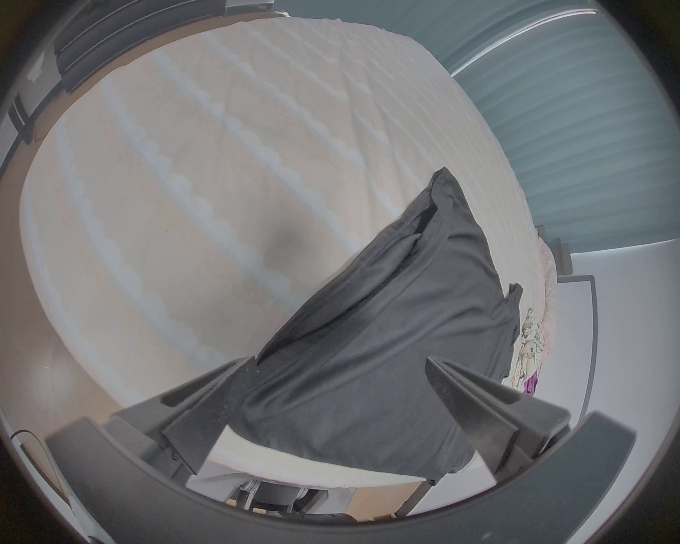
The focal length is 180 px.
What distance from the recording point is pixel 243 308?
129mm

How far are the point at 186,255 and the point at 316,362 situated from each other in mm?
132

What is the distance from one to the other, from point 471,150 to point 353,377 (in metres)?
0.610

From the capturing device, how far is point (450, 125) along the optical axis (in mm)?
344

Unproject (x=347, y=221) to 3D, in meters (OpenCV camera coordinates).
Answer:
(0.008, -0.049, 0.177)

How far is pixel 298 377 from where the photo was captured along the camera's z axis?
133mm

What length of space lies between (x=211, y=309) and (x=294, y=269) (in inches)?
2.84

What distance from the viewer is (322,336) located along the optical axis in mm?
146

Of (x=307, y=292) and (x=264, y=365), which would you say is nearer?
(x=264, y=365)

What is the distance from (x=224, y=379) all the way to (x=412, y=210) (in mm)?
240

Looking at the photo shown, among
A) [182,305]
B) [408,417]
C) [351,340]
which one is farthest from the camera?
[408,417]

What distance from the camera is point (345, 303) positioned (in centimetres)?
15.8

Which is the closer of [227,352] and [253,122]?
[227,352]

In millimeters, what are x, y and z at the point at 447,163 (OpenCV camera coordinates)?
(211, -212, 293)

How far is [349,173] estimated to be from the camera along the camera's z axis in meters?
0.184

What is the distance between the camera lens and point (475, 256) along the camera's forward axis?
287mm

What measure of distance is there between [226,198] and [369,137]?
188 mm

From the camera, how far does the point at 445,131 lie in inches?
12.57

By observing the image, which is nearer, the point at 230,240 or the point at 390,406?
the point at 230,240

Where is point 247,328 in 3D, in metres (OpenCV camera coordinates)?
(-0.071, 0.043, 0.128)

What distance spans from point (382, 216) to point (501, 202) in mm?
560

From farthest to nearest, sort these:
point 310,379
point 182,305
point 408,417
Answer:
point 408,417, point 310,379, point 182,305

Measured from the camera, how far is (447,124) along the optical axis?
0.337 meters
